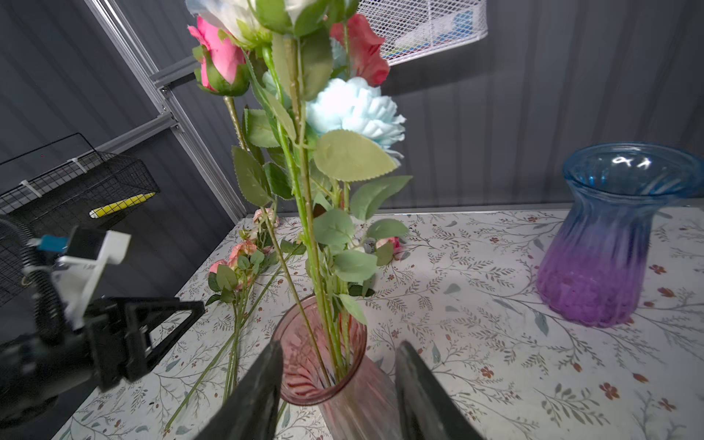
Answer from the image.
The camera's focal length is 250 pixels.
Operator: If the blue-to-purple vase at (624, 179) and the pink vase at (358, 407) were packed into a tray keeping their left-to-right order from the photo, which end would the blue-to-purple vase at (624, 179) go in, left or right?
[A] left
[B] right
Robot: B
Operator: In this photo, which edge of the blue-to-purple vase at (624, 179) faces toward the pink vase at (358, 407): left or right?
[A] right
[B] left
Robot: B
